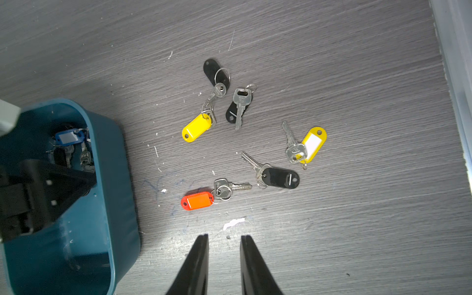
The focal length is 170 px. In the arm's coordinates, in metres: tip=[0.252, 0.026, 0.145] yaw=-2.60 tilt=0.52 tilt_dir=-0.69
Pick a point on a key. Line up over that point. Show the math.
Key: at (279, 177)
Spot straight below the gripper: (249, 190)
Error right in the picture ≈ 0.040 m
Error up in the picture ≈ 0.018 m
Picture right, in the arm's axes = (cos(yaw), sin(yaw)) = (cos(-2.60), sin(-2.60)) = (-0.857, -0.516)
Picture up, in the arm's axes = (-sin(yaw), cos(yaw)) = (0.516, -0.857)
Move = error right · picture right + error up · picture up = 0.040 · (-0.857, -0.516) + 0.018 · (0.516, -0.857) = (-0.025, -0.036) m
Target = tip + move = (0.252, 0.026) + (-0.025, -0.036) = (0.227, -0.010) m
Length of the move = √((-0.025)² + (-0.036)²) = 0.044 m
Lined up before moving (within 0.02 m)? 0.044 ≥ 0.02, so no
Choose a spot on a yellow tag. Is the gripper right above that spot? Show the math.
Yellow tag: at (200, 124)
Spot straight below the gripper: (249, 190)
Error right in the picture ≈ -0.069 m
Error up in the picture ≈ 0.086 m
Picture right, in the arm's axes = (cos(yaw), sin(yaw)) = (cos(-2.60), sin(-2.60)) = (-0.857, -0.516)
Picture up, in the arm's axes = (-sin(yaw), cos(yaw)) = (0.516, -0.857)
Move = error right · picture right + error up · picture up = -0.069 · (-0.857, -0.516) + 0.086 · (0.516, -0.857) = (0.104, -0.038) m
Target = tip + move = (0.252, 0.026) + (0.104, -0.038) = (0.356, -0.012) m
Length of the move = √(0.104² + (-0.038)²) = 0.111 m
Lined up (within 0.02 m)? 0.111 ≥ 0.02, so no
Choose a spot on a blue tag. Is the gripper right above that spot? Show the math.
Blue tag: at (72, 136)
Spot straight below the gripper: (249, 190)
Error right in the picture ≈ -0.261 m
Error up in the picture ≈ 0.070 m
Picture right, in the arm's axes = (cos(yaw), sin(yaw)) = (cos(-2.60), sin(-2.60)) = (-0.857, -0.516)
Picture up, in the arm's axes = (-sin(yaw), cos(yaw)) = (0.516, -0.857)
Move = error right · picture right + error up · picture up = -0.261 · (-0.857, -0.516) + 0.070 · (0.516, -0.857) = (0.260, 0.075) m
Target = tip + move = (0.252, 0.026) + (0.260, 0.075) = (0.512, 0.101) m
Length of the move = √(0.260² + 0.075²) = 0.271 m
Lined up (within 0.02 m)? 0.271 ≥ 0.02, so no
